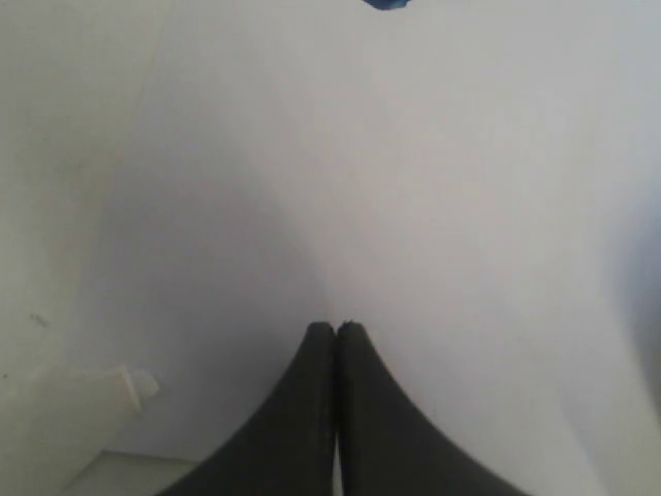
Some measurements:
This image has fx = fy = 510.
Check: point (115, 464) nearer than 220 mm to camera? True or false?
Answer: true
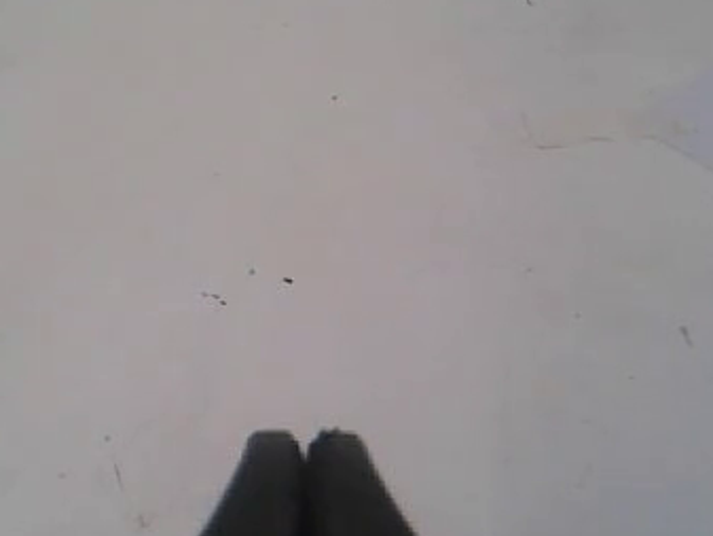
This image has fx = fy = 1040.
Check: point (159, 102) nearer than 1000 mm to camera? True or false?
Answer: true
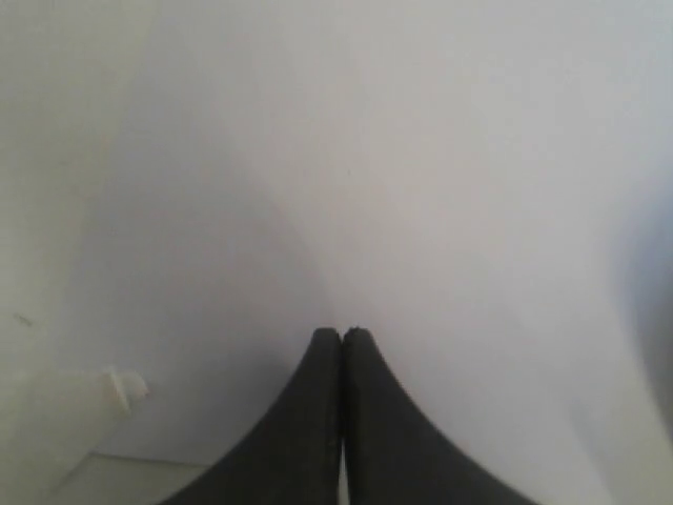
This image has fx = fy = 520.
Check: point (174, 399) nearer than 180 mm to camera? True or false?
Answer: true
